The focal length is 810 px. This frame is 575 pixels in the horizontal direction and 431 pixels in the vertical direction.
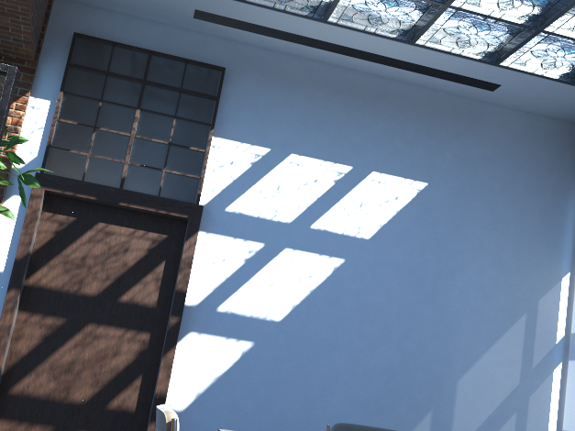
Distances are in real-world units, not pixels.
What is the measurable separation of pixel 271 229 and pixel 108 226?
139 centimetres

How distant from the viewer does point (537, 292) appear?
7.54 meters

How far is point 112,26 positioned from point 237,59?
44.6 inches

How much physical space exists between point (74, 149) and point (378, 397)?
132 inches

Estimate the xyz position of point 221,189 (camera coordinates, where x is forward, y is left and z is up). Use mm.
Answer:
(7118, 575, 229)

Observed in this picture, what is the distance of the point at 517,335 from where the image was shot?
7431 mm

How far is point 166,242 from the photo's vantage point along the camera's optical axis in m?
7.01

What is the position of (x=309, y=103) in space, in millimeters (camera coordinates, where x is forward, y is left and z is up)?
(7410, -202, 1027)

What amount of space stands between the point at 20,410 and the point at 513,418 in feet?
13.9

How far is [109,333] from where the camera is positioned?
6791 mm

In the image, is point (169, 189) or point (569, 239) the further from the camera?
point (569, 239)

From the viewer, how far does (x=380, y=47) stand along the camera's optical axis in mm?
6962

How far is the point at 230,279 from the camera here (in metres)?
7.00

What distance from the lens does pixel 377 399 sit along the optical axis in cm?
708

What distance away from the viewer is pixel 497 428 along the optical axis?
7244 millimetres

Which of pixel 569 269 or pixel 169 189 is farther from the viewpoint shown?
pixel 569 269

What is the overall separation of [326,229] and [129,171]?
1.78 m

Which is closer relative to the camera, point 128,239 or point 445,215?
point 128,239

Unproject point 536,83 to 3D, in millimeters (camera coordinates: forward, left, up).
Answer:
(7149, -2222, 1172)

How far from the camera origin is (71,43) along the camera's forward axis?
708 centimetres

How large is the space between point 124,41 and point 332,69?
1.89 meters
